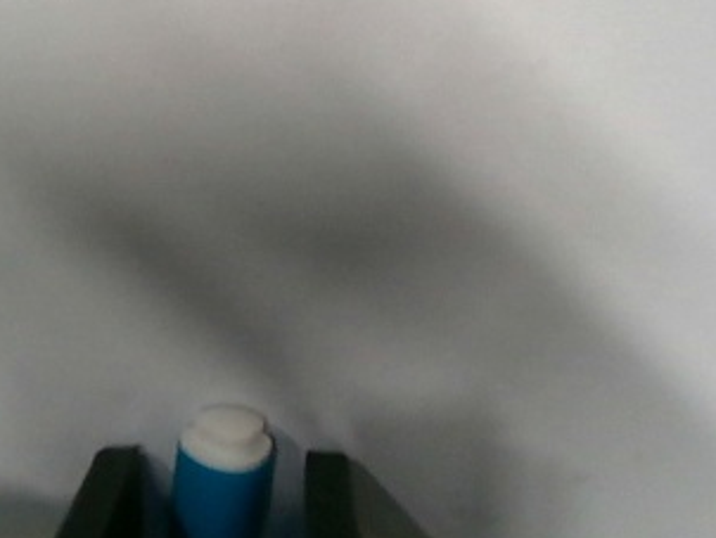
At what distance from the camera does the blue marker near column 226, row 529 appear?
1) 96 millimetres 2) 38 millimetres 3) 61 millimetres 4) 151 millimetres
4) 151 millimetres
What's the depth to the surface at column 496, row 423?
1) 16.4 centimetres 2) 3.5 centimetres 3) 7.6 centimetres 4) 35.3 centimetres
1) 16.4 centimetres
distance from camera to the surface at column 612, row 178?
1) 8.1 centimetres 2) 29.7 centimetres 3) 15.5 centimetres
3) 15.5 centimetres
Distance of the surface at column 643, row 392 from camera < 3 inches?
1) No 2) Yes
1) No
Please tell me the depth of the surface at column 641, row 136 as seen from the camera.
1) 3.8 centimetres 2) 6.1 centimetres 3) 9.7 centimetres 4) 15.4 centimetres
4) 15.4 centimetres
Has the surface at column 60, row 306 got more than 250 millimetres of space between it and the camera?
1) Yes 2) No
2) No
